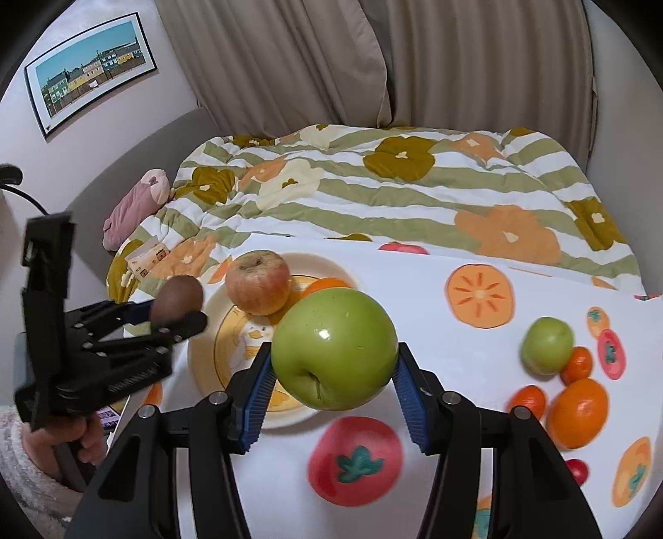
Point 349,491 — depth? No need to be exact.
156mm.
distance camera point 182,128
No need to be exact.
1041mm.
Point 491,366 closer than point 160,250? True or false?
True.
